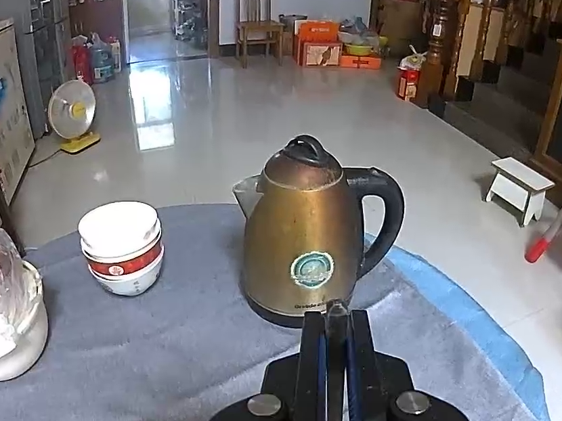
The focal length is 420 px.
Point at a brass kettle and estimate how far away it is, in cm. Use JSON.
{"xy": [304, 257], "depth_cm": 48.3}
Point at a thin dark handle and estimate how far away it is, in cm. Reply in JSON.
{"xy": [364, 181], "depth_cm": 51.3}
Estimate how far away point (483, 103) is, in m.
2.88
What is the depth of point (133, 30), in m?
3.84
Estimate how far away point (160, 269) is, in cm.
61.0
